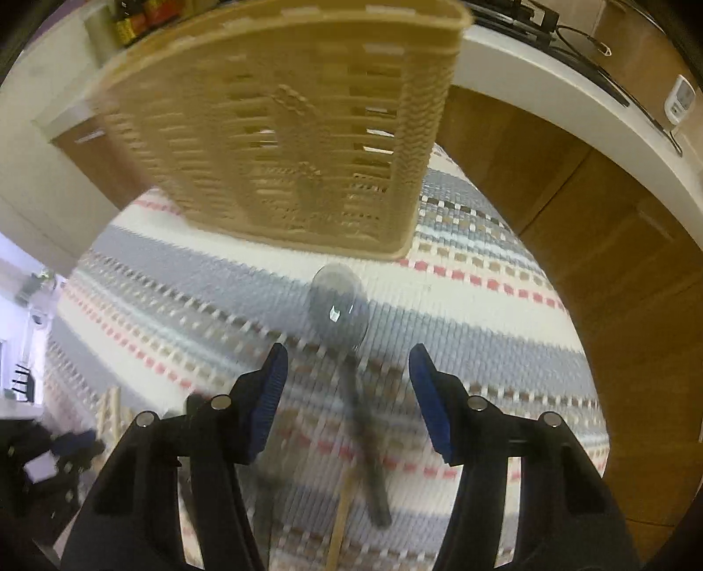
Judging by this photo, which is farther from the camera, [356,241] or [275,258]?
[275,258]

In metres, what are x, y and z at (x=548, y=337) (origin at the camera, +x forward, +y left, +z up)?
(0.164, -0.151, -0.040)

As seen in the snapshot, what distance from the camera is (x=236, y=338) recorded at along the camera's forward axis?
175mm

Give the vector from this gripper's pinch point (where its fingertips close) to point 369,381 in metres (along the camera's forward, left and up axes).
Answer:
(0.033, -0.011, -0.024)

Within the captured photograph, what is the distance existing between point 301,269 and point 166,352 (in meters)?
0.13

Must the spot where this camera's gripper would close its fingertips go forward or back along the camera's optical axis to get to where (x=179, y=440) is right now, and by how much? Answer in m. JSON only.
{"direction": "back", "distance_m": 0.074}

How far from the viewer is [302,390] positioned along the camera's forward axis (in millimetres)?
162

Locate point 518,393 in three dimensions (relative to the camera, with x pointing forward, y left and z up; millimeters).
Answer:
(153, -118, -75)

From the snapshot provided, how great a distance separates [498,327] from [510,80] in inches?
7.75

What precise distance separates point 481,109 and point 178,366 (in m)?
0.33

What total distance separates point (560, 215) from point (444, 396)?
0.23m

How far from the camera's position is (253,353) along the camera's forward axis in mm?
171

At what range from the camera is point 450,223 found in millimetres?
197

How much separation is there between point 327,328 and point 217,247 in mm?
113

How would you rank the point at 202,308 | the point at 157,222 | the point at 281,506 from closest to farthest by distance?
the point at 281,506, the point at 202,308, the point at 157,222

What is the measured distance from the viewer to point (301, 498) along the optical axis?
0.446ft

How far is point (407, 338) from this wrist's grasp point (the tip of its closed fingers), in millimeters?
55

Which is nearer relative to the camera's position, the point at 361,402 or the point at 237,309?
the point at 361,402

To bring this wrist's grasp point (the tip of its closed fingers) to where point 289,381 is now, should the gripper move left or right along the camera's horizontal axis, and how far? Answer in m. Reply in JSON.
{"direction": "left", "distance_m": 0.040}

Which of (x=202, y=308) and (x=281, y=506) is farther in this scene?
(x=202, y=308)

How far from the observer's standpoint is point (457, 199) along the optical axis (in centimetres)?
20.8

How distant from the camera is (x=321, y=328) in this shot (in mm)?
175

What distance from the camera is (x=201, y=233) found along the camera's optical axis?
0.676ft

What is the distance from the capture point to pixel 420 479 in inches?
5.46

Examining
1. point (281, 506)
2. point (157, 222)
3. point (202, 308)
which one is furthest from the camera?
point (157, 222)

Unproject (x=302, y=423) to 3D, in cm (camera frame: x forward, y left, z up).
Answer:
(15.5, 3.1, -8.7)

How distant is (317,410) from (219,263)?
0.435 ft
